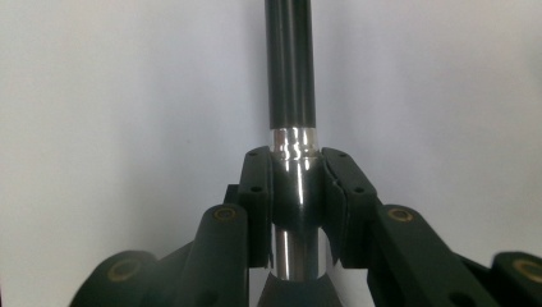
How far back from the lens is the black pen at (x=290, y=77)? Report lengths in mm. 86 millimetres
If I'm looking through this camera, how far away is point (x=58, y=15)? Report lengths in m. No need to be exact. 0.15 metres
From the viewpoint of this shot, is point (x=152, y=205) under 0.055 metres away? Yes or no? no
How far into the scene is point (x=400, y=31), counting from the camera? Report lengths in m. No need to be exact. 0.14 metres
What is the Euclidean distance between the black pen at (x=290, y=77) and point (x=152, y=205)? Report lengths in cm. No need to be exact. 9 centimetres
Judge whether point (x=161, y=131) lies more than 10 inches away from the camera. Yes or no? no
